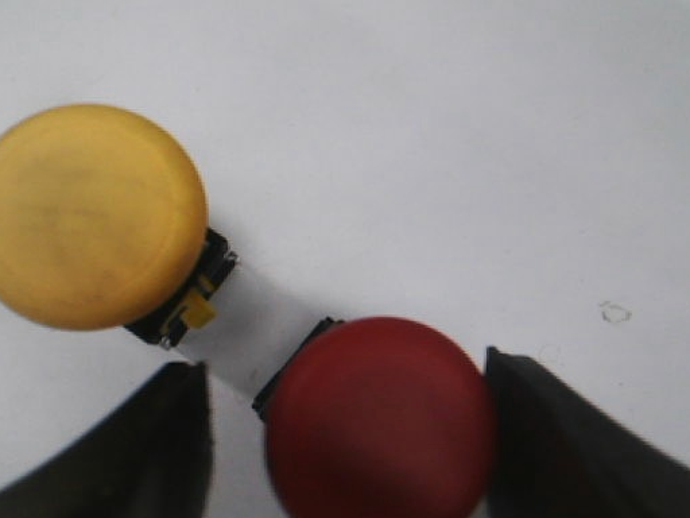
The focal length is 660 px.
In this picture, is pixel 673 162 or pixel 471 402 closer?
pixel 471 402

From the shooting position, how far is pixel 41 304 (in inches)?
4.12

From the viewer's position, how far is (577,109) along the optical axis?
0.205 m

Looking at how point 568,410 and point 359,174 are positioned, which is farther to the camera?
point 359,174

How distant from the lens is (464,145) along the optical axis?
19.8 centimetres

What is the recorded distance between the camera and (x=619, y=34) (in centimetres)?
21.1

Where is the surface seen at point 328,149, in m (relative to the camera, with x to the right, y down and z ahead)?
(-0.005, -0.032, 0.193)

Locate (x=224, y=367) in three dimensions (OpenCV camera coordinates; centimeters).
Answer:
(-3.3, 2.9, 17.9)

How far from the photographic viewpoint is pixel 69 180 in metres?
0.107

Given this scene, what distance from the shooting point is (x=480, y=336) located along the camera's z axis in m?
0.189

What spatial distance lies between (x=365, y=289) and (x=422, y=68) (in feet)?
0.231

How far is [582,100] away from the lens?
0.674 ft

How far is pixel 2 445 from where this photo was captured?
0.555ft

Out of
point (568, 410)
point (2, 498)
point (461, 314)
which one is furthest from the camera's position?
point (461, 314)

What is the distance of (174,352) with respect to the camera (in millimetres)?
178

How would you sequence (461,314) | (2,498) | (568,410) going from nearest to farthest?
1. (2,498)
2. (568,410)
3. (461,314)

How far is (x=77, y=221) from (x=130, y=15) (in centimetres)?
11.0

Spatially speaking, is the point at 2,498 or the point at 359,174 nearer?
the point at 2,498

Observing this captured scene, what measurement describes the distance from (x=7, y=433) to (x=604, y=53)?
20.4 centimetres

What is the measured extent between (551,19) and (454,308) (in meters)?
0.098

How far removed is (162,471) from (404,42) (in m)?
0.150

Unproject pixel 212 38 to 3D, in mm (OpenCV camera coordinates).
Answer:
(-39, -65, 194)

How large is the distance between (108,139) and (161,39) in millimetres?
96
